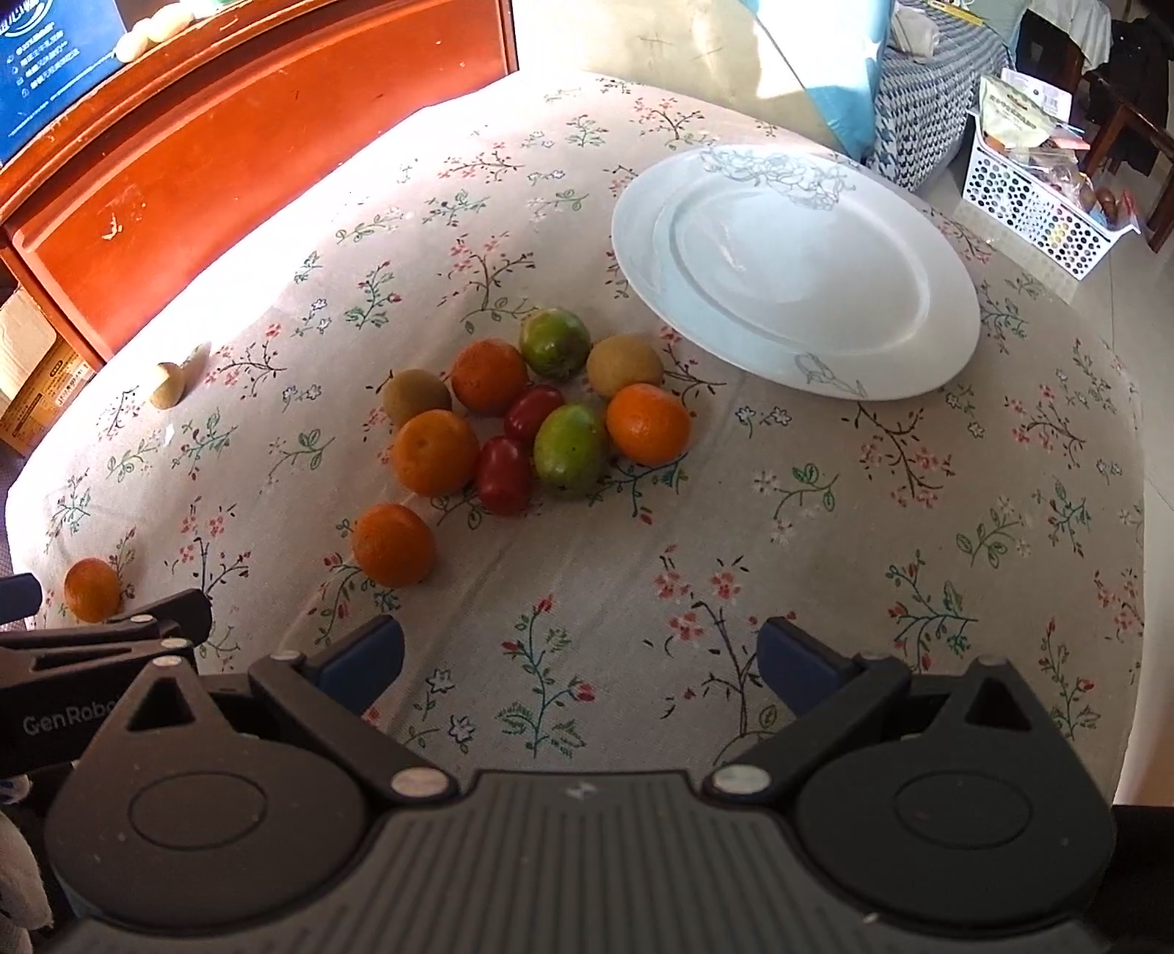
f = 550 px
With columns numbered from the right edge, is the column shift that would bring the blue cloth located at [841, 81] to the centre negative or positive?
Positive
Which side edge of the image, left or right, would the white plate located at [780, 260] reach first if pushed sideways along the shortest route out?
Right
Would cropping away the left half of the photo leave the part of the blue cloth located at [841, 81] in it?
Yes
In a 1x2 grid whose cells are indexed by decreasing x, which cell contains the blue cover located at [923, 100], column 1 or column 0?
Column 0
